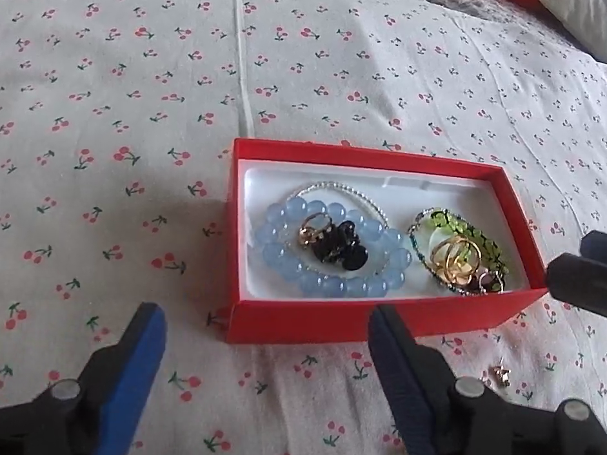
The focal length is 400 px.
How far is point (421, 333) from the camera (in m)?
0.205
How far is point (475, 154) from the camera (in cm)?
31.2
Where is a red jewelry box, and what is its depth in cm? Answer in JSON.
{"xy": [261, 319], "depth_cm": 16.6}
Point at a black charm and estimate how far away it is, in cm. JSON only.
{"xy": [337, 243], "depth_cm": 18.3}
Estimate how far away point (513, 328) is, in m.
0.219
